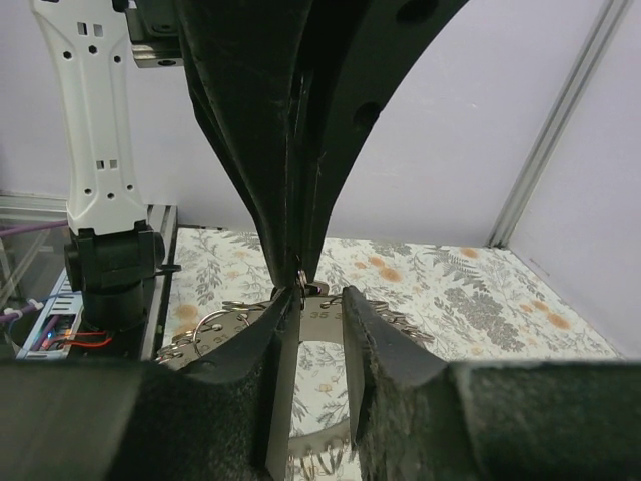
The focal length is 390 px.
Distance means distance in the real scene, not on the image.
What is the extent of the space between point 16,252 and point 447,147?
0.750 metres

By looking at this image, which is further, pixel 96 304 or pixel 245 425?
pixel 96 304

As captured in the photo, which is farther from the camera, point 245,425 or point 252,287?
point 252,287

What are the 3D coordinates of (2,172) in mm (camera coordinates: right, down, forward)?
(-522, -117, 629)

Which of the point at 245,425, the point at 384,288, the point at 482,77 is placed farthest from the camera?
the point at 482,77

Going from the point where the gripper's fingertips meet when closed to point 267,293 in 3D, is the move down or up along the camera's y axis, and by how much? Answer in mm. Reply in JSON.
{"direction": "down", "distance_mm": 52}

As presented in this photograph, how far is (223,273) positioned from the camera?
59.6 centimetres

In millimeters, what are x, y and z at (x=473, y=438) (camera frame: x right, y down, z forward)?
(12, 15, 30)

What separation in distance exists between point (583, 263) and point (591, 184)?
0.484ft

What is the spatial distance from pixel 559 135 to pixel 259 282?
0.672 metres

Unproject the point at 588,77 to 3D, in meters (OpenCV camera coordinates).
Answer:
(0.503, -0.319, 0.738)

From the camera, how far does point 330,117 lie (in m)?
0.099

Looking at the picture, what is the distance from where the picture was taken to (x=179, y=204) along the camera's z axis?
0.726 metres

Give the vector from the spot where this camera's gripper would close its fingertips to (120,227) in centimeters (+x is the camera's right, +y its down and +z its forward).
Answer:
(-19.7, -3.5, 23.0)

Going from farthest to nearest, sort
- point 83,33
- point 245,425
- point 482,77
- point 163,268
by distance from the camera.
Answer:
point 482,77
point 163,268
point 83,33
point 245,425

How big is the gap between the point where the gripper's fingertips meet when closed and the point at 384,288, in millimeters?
515

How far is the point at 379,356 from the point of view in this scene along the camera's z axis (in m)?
0.081

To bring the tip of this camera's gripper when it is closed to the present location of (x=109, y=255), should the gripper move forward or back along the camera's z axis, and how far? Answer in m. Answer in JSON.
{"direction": "forward", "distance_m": 0.229}

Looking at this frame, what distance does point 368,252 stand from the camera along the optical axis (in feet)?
2.433

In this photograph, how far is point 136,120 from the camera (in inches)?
24.86

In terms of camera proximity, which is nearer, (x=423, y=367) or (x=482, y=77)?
(x=423, y=367)

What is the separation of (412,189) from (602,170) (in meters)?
0.344

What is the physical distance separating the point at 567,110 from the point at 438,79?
11.25 inches

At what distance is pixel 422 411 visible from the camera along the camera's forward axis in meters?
0.038

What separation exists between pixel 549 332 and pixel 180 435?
73.1 cm

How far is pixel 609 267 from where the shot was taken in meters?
0.688

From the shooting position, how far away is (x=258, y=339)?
0.304 feet
